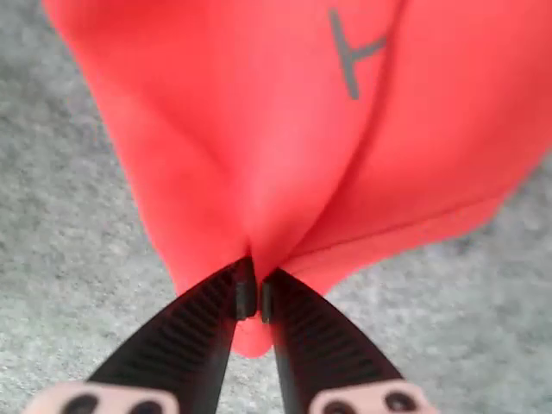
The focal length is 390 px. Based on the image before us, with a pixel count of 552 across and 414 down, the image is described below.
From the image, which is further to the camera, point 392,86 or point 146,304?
point 146,304

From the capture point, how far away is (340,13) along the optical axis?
3.43 inches

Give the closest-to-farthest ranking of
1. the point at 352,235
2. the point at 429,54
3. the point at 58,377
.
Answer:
the point at 429,54
the point at 352,235
the point at 58,377

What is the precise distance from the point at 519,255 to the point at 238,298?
9.4 cm

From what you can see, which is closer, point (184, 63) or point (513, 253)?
point (184, 63)

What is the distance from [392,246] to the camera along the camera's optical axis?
0.412 ft

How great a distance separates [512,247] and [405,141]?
2.27 inches

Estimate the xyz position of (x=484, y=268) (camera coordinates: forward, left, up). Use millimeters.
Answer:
(134, -69, -21)

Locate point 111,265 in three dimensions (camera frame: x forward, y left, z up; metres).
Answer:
(0.147, 0.065, -0.022)

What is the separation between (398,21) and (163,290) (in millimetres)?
123

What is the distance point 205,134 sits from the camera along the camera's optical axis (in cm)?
11.0

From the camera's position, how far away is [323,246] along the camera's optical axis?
0.128m

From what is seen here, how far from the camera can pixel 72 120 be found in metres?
0.113

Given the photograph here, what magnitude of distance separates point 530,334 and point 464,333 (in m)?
0.025

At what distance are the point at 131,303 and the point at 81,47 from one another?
0.333ft

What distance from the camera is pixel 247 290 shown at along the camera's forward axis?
0.399 ft

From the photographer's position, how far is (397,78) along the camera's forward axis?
96mm

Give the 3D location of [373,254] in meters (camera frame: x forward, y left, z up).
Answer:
(0.128, -0.029, -0.015)

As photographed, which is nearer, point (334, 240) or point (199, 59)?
point (199, 59)

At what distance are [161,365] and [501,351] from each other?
0.140 metres

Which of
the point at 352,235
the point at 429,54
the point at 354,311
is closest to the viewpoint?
the point at 429,54

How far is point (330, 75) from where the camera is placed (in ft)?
0.314

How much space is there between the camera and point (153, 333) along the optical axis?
0.093 meters
